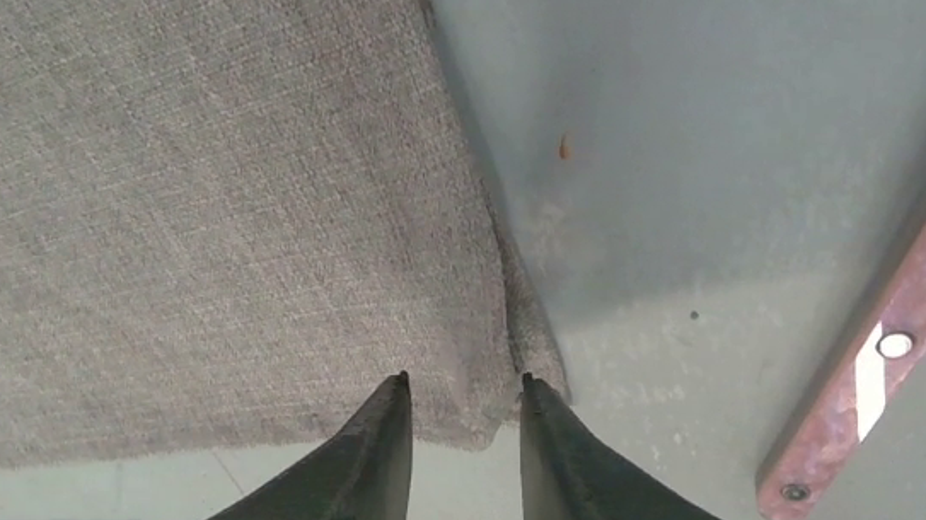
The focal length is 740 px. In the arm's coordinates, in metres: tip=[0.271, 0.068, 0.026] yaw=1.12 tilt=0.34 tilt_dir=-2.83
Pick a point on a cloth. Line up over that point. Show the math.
Cloth: pixel (121, 225)
Going straight down, the gripper lands at: (482, 343)
Offset right in the picture ≈ -0.085 m
Offset up in the picture ≈ 0.018 m
Picture right, in the arm's axes = (cos(yaw), sin(yaw)) = (cos(1.12), sin(1.12)) = (0.436, 0.900)
Picture up, in the arm's axes = (-sin(yaw), cos(yaw)) = (-0.900, 0.436)
Move = offset right * picture right + offset up * picture up = -0.085 * (0.436, 0.900) + 0.018 * (-0.900, 0.436) = (-0.053, -0.069) m
Target = tip + move = (0.271, 0.068) + (-0.053, -0.069) = (0.218, -0.001) m
Distance to move = sqrt((-0.053)^2 + (-0.069)^2) = 0.087 m
Already lined up (within 0.02 m)? 0.087 >= 0.02, so no
